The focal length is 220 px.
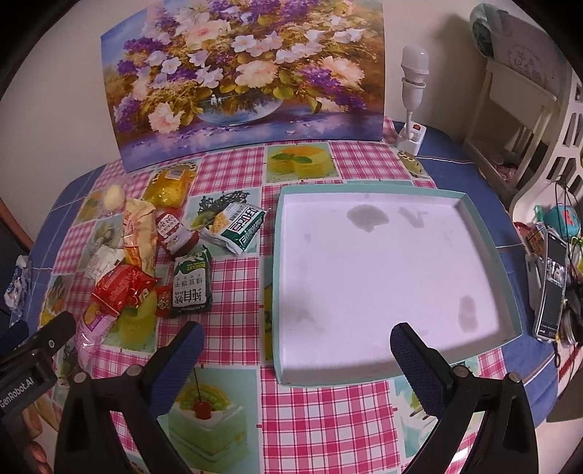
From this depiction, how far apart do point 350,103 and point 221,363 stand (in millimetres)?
458

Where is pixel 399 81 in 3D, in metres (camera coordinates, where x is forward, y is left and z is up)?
(0.360, -0.245, 0.412)

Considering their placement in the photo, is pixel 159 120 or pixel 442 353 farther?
pixel 159 120

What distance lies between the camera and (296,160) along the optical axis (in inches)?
14.13

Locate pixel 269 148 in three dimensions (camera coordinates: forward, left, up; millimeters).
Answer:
(386, 48, 206)

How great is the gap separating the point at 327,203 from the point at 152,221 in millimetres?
230

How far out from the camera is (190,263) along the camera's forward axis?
0.759 ft

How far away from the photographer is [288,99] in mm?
339

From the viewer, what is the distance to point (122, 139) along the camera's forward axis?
0.35m

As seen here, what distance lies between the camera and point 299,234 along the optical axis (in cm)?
27.1

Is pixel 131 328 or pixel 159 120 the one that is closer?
pixel 131 328

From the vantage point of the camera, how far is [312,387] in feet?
0.55

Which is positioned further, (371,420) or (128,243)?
(128,243)

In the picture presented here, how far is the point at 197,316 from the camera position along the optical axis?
225 mm

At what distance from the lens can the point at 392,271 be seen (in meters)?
0.24

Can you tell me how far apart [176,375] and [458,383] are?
0.347 ft

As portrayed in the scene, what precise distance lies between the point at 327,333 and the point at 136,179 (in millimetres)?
484
